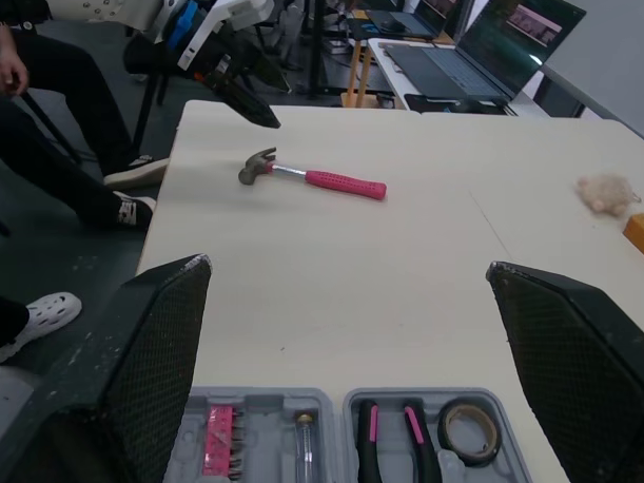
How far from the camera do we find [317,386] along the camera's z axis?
315 millimetres

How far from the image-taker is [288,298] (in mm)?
378

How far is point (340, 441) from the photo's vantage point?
274 mm

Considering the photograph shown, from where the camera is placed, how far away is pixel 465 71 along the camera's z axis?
3.507 ft

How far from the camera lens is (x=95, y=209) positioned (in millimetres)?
1278

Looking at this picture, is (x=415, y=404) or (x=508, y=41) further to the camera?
(x=508, y=41)

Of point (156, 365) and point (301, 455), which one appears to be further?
point (301, 455)

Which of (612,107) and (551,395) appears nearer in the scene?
(551,395)

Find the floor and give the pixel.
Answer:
(78, 249)

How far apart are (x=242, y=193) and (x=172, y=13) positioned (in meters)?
0.197

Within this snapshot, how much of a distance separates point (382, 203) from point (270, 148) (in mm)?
180

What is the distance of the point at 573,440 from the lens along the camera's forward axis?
0.233ft

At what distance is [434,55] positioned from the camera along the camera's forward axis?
1140mm

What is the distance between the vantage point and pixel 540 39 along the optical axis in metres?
0.989

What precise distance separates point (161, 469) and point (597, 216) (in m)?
0.605

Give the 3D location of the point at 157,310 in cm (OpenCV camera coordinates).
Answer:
(-2.8, 1.2, 7.0)

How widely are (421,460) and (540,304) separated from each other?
229mm

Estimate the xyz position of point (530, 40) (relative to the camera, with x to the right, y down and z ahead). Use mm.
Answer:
(515, -496, 1012)
